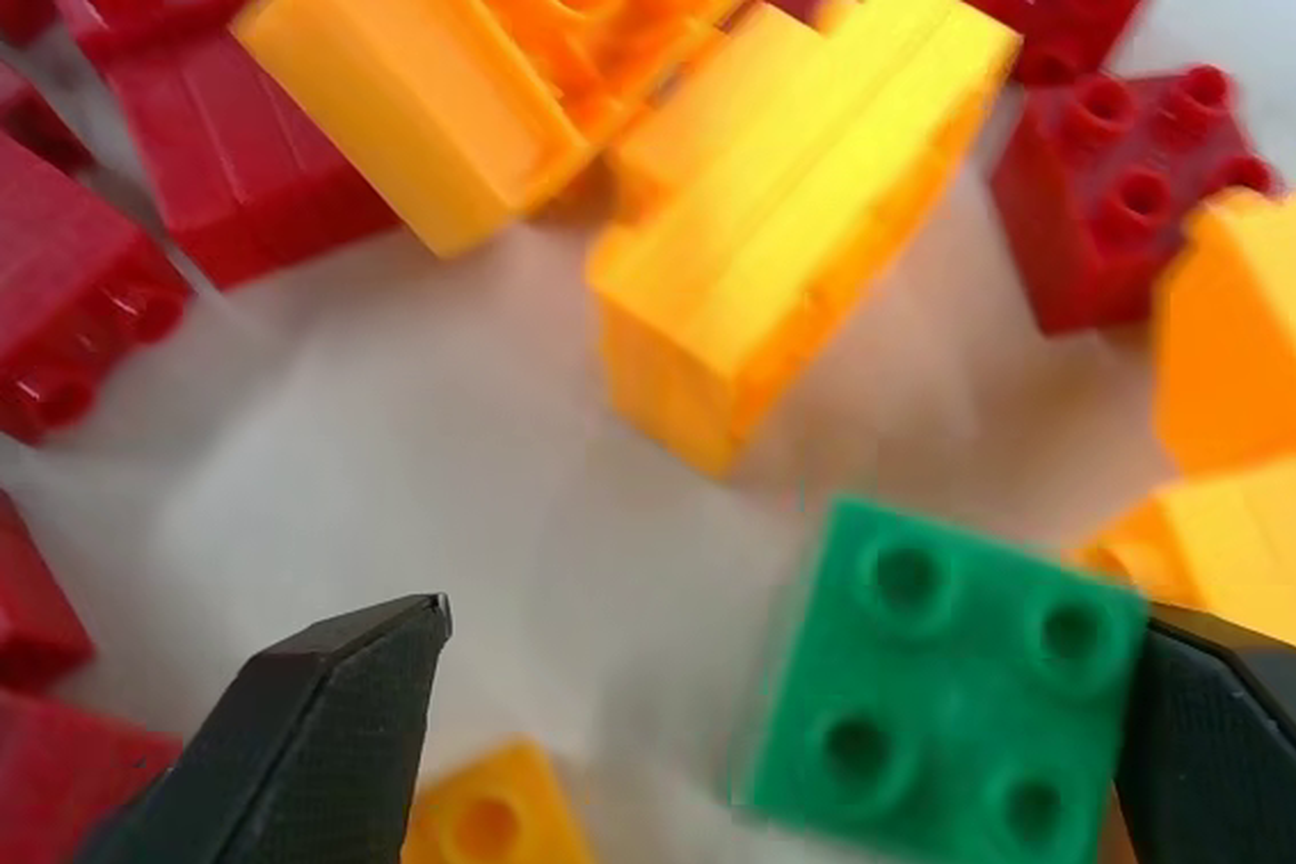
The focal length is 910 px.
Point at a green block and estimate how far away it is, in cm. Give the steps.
Pixel: (947, 698)
Opposite edges: (782, 652), (1117, 753)
Span in the image = √((1117 - 782)² + (753 - 652)²) = 350 px
Real span ≈ 3.4 cm
Depth = focal length · real span / span in the image = 910 · 3.4 / 350 = 8.8 cm
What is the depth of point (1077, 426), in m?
0.131
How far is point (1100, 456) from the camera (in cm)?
13.0
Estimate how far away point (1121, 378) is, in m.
0.134
